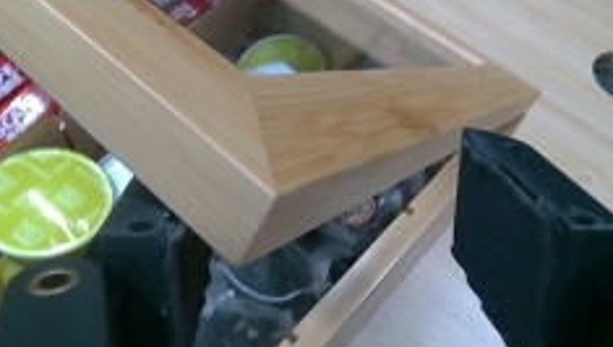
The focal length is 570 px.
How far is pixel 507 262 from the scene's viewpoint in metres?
0.083

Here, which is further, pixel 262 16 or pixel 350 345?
pixel 262 16

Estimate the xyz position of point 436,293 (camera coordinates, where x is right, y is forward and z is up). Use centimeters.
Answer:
(6.5, 29.2, -6.0)

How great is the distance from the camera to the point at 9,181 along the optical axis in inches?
8.80

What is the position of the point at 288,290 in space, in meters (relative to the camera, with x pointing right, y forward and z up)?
(-0.008, 0.229, -0.046)

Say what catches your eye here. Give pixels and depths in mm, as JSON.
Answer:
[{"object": "green capsule", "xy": [43, 204], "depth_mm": 221}]

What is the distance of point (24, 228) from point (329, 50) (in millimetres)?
170

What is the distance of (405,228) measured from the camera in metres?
0.226

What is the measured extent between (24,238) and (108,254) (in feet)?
0.534

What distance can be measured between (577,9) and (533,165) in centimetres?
38.8

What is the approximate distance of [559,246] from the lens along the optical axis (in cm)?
7.2

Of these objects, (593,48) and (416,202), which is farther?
(593,48)

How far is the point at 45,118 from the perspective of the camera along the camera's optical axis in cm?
23.9

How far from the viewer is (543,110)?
362 millimetres

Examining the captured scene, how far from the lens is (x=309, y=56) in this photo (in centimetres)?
29.6

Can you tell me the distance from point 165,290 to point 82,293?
0.038ft

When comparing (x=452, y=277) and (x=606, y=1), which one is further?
(x=606, y=1)

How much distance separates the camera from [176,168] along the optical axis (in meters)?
0.078
